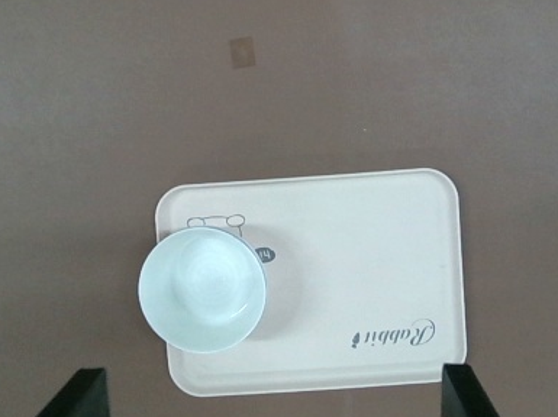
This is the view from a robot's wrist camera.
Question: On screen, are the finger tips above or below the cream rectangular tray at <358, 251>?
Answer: below

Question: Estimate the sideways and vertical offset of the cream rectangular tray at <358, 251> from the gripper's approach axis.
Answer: 5.6 cm to the right, 6.3 cm down

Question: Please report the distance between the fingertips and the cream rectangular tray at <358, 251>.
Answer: 41.5 cm

